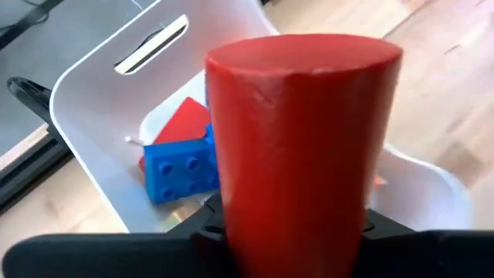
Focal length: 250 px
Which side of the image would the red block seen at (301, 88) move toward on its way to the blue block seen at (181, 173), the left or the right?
left
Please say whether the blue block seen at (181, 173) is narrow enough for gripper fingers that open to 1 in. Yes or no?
no
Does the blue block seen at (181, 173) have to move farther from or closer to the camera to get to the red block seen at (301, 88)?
closer
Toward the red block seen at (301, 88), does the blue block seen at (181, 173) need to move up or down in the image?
up
